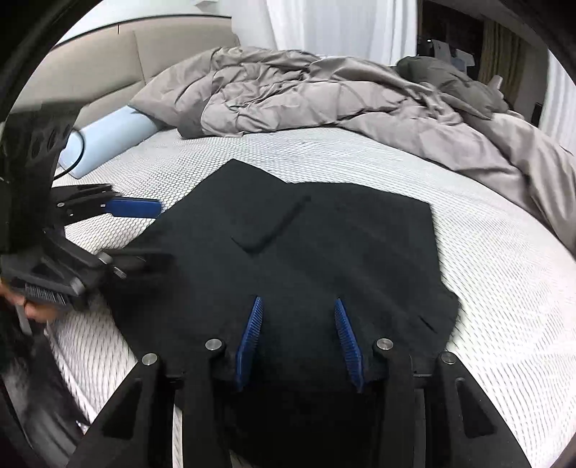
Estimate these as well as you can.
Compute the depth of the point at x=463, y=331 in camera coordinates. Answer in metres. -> approximately 0.149 m
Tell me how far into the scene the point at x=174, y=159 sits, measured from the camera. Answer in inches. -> approximately 17.5 in
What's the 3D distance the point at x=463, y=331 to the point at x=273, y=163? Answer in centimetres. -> approximately 38.9 cm
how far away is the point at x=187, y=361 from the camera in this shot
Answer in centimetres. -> approximately 6.4 cm
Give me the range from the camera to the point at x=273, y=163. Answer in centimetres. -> approximately 39.5 cm
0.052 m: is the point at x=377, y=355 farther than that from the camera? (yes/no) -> yes
